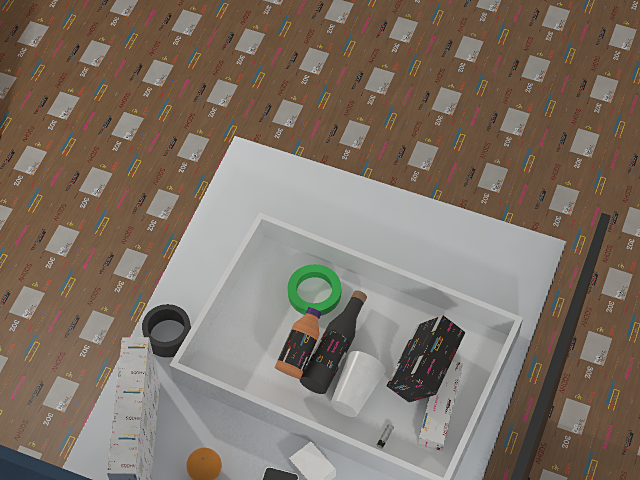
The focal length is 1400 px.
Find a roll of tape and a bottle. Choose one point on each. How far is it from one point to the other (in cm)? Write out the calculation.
Roll of tape: at (313, 273), depth ≈ 296.4 cm
Bottle: at (332, 347), depth ≈ 282.5 cm
Offset across the image ≈ 15.1 cm
Depth offset = 296.4 − 282.5 = 13.9 cm
Distance = √(offset across the image² + depth offset²) = √(15.1² + 13.9²) = 20.5 cm
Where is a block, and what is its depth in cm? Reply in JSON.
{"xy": [311, 464], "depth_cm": 272.0}
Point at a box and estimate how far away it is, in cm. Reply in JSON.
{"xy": [134, 412], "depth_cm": 260.8}
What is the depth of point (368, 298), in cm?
295.1
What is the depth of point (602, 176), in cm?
418.8
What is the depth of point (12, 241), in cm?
409.3
